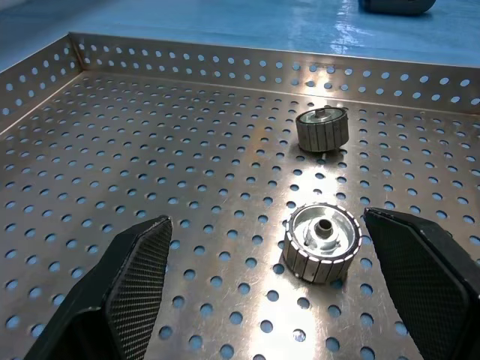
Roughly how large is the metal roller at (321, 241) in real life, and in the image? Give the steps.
Actual span ~ 4.8 cm
Opposite edges: (316, 283), (327, 203)
Span in pixels = sqrt((327 - 316)**2 + (283 - 203)**2) = 81 px
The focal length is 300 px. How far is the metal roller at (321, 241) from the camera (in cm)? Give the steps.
Depth = focal length * actual span / span in pixels = 300 * 4.8 / 81 = 17.8 cm
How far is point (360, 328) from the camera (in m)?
0.160
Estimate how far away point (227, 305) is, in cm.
17.0
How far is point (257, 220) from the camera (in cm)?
20.9
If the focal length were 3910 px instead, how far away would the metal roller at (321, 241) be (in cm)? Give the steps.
Depth = focal length * actual span / span in pixels = 3910 * 4.8 / 81 = 231.7 cm
